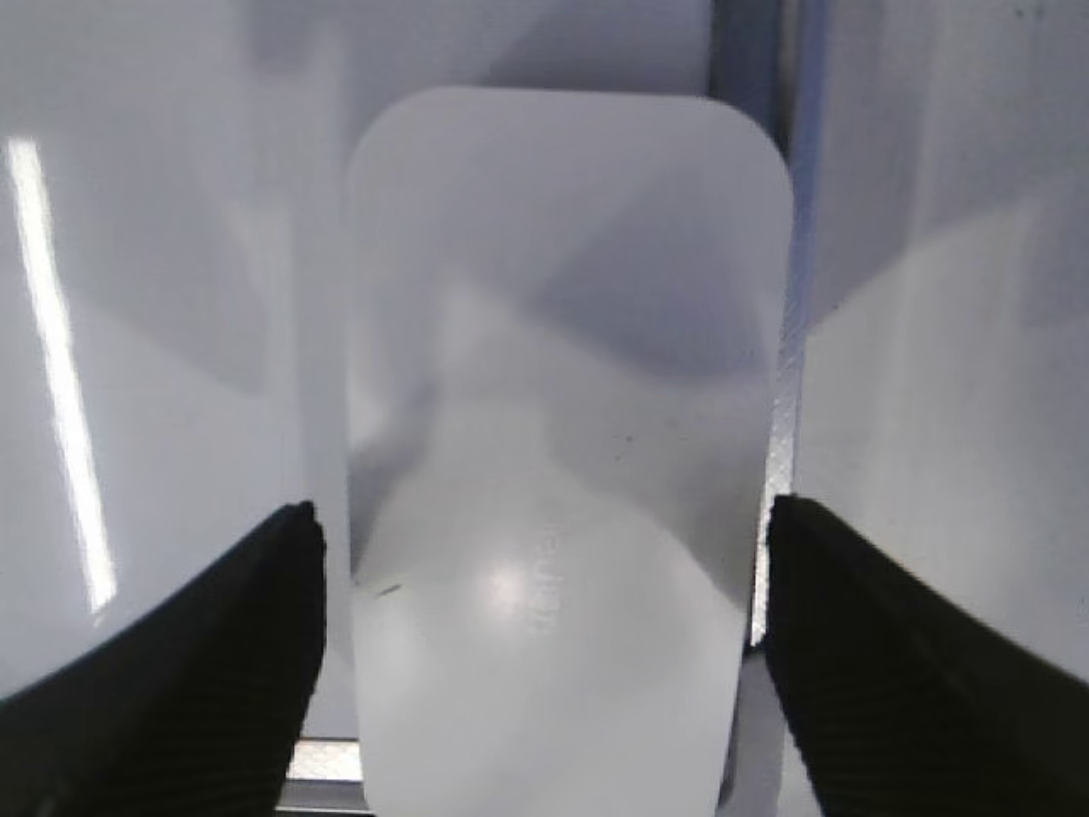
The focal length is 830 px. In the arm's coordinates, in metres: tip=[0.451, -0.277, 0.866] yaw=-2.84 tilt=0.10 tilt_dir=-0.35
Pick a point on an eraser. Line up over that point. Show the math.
Eraser: pixel (562, 341)
Where the gripper would land: (544, 509)
Error right in the picture ~ 0.002 m
Error up in the picture ~ 0.028 m
Picture right, in the arm's axes = (cos(yaw), sin(yaw)) = (cos(-2.84), sin(-2.84)) = (-0.955, -0.297)
Picture up, in the arm's axes = (-sin(yaw), cos(yaw)) = (0.297, -0.955)
Move = error right * picture right + error up * picture up = 0.002 * (-0.955, -0.297) + 0.028 * (0.297, -0.955) = (0.006, -0.027) m
New position = tip + move = (0.451, -0.277) + (0.006, -0.027) = (0.457, -0.304) m
Length of the move = sqrt(0.006**2 + (-0.027)**2) = 0.028 m
Lined up already (within 0.02 m)? 0.028 >= 0.02, so no
